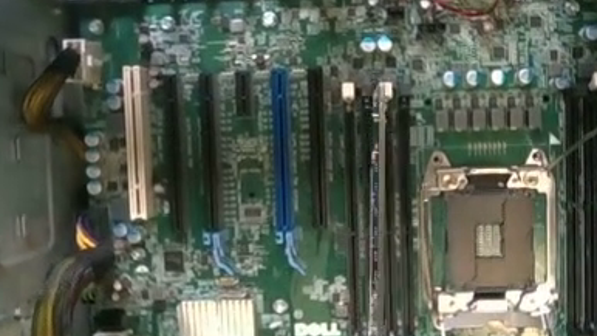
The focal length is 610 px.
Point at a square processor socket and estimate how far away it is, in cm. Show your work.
Pixel: (491, 225)
Edge pixels: (490, 192), (490, 291)
Size in pixels = 291 - 192 = 99 px
Physical size: about 5.7 cm
Distance from the camera = focal length * physical size / size in pixels = 610 * 5.7 / 99 = 35.1 cm
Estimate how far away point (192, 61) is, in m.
0.350
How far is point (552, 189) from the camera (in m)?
0.346
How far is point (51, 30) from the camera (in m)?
0.334
